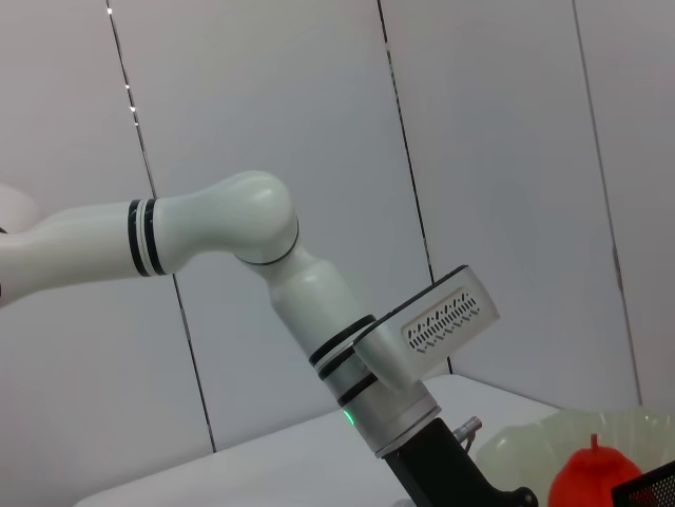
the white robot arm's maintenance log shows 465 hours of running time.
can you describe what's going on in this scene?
a white robot arm with black bands reaches in from the left and bends down toward the lower right, with a silver vented box attached near its end. behind it are plain pale wall panels with dark seams and a white surface. in the bottom right corner there's a pale green dish with a red fruit-like object and part of a black mesh item.
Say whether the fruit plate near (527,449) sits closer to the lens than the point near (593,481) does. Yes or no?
no
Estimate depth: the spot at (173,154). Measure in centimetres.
89.8 cm
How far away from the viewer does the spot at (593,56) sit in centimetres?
63.5 cm
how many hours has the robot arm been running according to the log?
the log says it has run for 465 hours.
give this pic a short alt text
white robot arm over a white table
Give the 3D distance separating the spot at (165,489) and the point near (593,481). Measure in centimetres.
54.0 cm
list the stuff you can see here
a white robot arm with a silver vented box on it, a white table, pale wall panels, a pale green dish, a red fruit-like object and a bit of black mesh.
